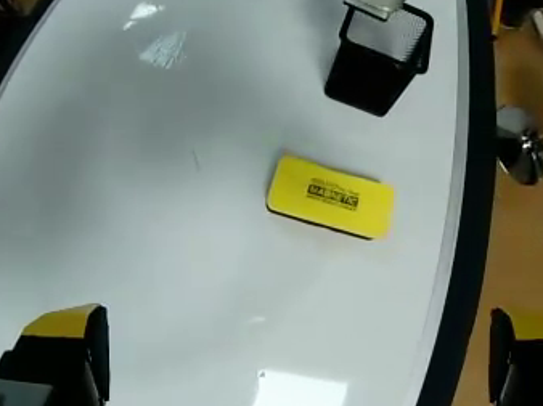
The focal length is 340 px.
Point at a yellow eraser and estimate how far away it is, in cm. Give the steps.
Location: (310, 191)
Edge pixels: (273, 181), (390, 216)
Size in the image = sqrt((390 - 273)**2 + (216 - 181)**2) = 122 px
Physical size ~ 10.8 cm
Depth = focal length * physical size / size in the image = 340 * 10.8 / 122 = 30.1 cm
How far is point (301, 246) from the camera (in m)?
0.304
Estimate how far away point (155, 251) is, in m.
0.287
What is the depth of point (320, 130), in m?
0.340
